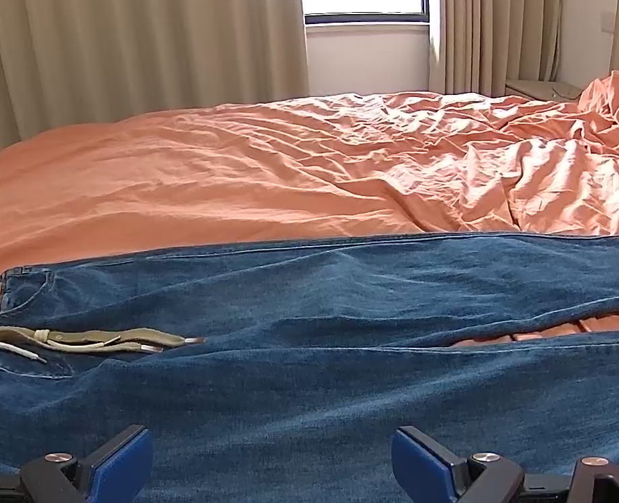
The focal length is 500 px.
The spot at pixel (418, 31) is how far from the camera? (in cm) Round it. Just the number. 191
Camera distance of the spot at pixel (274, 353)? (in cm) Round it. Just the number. 42
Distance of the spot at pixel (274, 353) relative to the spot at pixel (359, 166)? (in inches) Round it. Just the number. 21
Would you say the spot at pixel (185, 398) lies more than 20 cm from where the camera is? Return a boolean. true
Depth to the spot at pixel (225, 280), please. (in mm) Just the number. 545
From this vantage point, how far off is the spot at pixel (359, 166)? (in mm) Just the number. 883
